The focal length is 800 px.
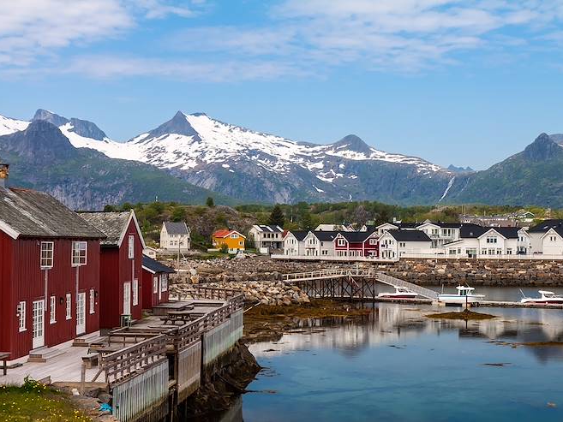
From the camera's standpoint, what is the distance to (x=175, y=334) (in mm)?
29282

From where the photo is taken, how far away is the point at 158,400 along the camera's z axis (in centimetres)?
2683

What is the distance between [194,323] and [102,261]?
26.5 ft

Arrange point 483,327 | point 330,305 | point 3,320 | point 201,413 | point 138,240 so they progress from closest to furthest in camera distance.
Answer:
point 3,320 < point 201,413 < point 138,240 < point 483,327 < point 330,305

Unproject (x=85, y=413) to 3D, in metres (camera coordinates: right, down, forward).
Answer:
(-5.08, 5.23, 20.74)

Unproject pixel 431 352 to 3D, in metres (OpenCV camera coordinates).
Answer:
(9.68, 9.12, 51.62)

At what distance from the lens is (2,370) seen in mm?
25804

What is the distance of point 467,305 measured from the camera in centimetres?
7799

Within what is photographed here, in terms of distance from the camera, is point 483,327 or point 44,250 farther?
point 483,327

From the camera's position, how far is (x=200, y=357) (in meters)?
33.2

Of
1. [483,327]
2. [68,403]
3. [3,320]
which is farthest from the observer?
[483,327]

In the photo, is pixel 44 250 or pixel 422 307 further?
pixel 422 307

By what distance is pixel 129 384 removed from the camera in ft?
77.6

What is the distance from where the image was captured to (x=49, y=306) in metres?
30.2

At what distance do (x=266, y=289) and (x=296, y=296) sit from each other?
9.69 feet

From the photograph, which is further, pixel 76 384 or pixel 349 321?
pixel 349 321

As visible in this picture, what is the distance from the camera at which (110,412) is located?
21614 mm

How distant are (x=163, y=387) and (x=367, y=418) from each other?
11119 mm

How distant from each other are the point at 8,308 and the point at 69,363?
2768 millimetres

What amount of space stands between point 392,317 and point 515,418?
34633 millimetres

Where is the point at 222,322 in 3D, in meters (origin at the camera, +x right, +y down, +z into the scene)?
(-2.79, 5.26, 37.79)

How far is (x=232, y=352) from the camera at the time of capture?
41.3 meters

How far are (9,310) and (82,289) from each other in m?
6.82
